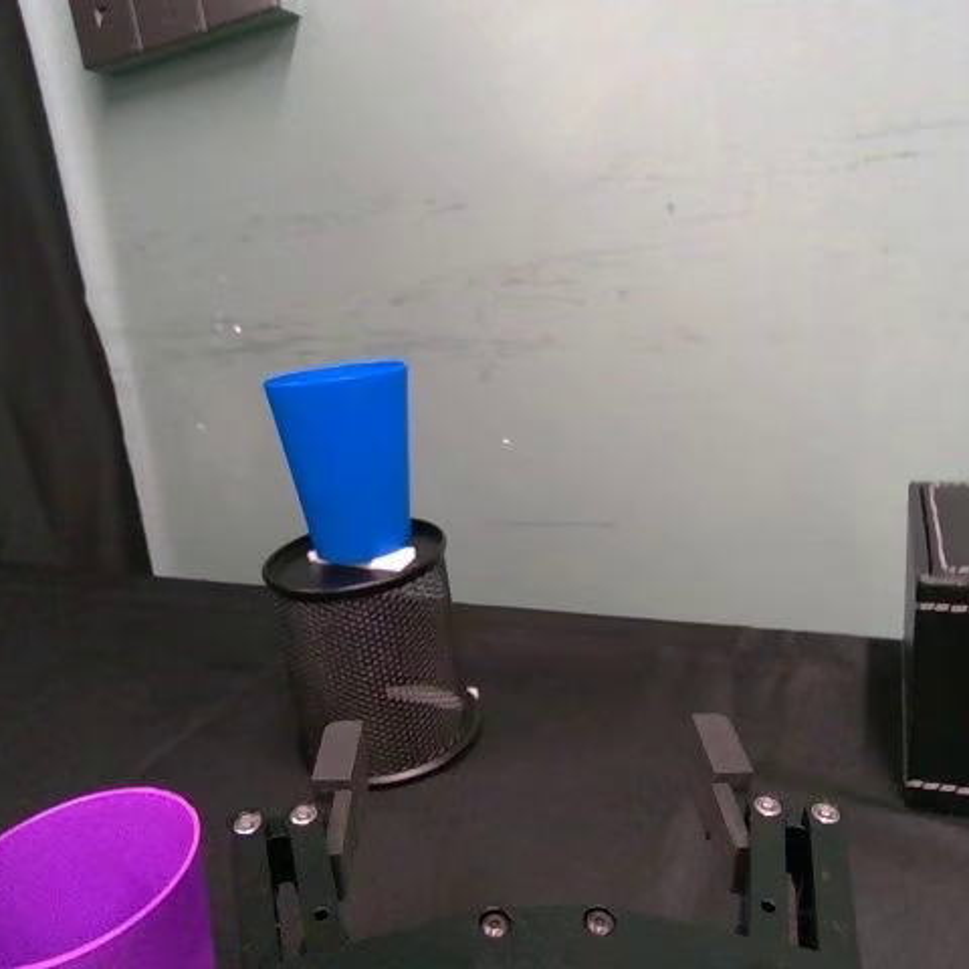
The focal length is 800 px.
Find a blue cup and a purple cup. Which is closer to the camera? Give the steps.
Blue cup: at (344, 459), depth ≈ 32.8 cm
Purple cup: at (75, 881), depth ≈ 23.3 cm
Depths: 23.3 < 32.8
Answer: purple cup
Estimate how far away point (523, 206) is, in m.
0.744
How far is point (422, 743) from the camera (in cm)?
34.8
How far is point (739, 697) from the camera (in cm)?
38.2
